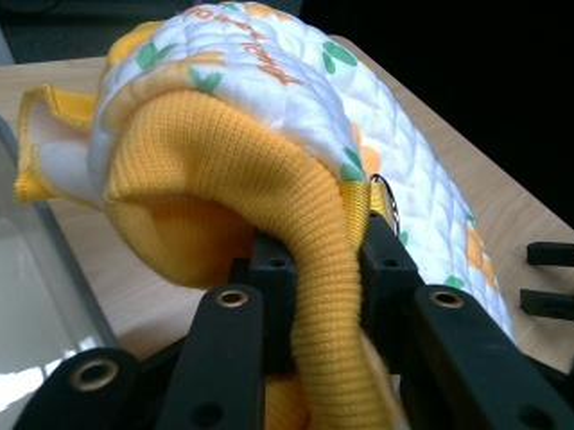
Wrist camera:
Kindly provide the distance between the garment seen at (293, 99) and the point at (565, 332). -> roughly 14.9 inches
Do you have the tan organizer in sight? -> no
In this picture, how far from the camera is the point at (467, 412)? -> roughly 2.0 inches
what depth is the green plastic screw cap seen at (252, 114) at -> not in frame
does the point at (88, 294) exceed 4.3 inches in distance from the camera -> yes
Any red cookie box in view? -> no
